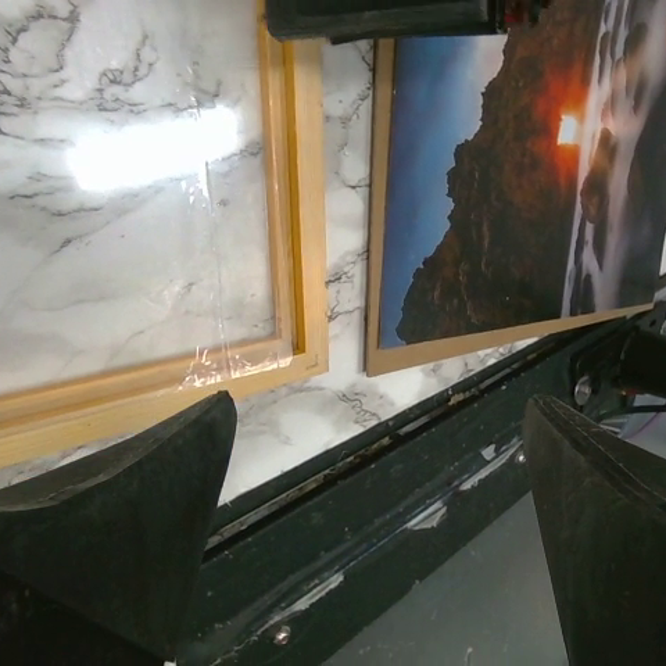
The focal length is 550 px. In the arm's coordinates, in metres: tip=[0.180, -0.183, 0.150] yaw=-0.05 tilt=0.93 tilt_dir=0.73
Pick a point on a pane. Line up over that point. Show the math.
Pane: pixel (113, 228)
Where the gripper would land: (178, 321)
Error right in the picture ≈ -0.022 m
Error up in the picture ≈ 0.043 m
Picture right, in the arm's axes = (cos(yaw), sin(yaw)) = (cos(-0.05), sin(-0.05)) = (0.999, -0.050)
Picture up, in the arm's axes = (-sin(yaw), cos(yaw)) = (0.050, 0.999)
Move = error right × picture right + error up × picture up = -0.022 × (0.999, -0.050) + 0.043 × (0.050, 0.999) = (-0.020, 0.044) m
New position = tip + move = (0.180, -0.183) + (-0.020, 0.044) = (0.160, -0.139) m
Length of the move = √((-0.020)² + 0.044²) = 0.048 m
Lined up before the move (within 0.02 m)? 0.048 ≥ 0.02, so no
